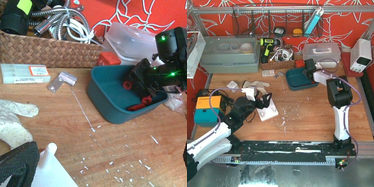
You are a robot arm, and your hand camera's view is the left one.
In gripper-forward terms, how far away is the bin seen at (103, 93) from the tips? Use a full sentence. Measured along the approach axis, the fingertips are short of the bin seen at (103, 93) by 9.2 inches.
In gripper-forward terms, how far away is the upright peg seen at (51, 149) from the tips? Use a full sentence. Measured along the approach axis, the fingertips are short of the upright peg seen at (51, 149) by 2.9 inches.
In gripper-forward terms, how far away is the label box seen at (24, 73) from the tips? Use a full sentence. Measured along the approach axis, the fingertips are short of the label box seen at (24, 73) by 10.0 inches.
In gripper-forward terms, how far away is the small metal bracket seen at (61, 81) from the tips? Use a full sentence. Measured along the approach axis, the fingertips are short of the small metal bracket seen at (61, 81) by 11.5 inches.
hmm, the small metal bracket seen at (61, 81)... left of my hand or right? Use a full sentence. To line up with the small metal bracket seen at (61, 81), the gripper must shift left.
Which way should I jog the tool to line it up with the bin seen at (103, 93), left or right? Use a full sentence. In the photo, the bin seen at (103, 93) is found to the left of the gripper.
